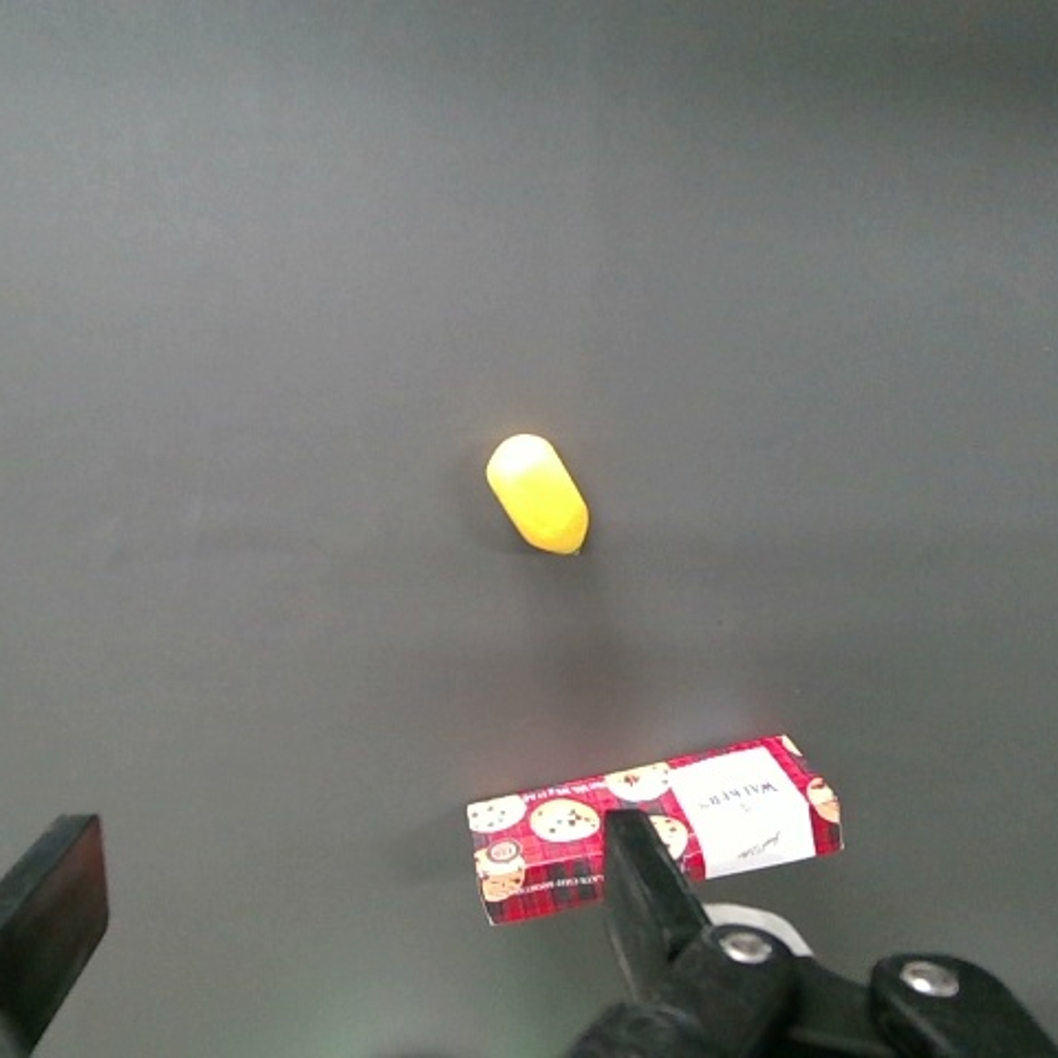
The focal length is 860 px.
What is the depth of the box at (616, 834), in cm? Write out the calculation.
Real span ≈ 25.3 cm
Opposite edges: (475, 865), (829, 788)
Span in the image = √((829 - 475)² + (865 - 788)²) = 362 px
Distance = focal length × real span / span in the image = 860 × 25.3 / 362 = 60.1 cm
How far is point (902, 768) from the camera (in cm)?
62.4
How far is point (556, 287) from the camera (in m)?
0.550
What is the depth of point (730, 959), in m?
0.094
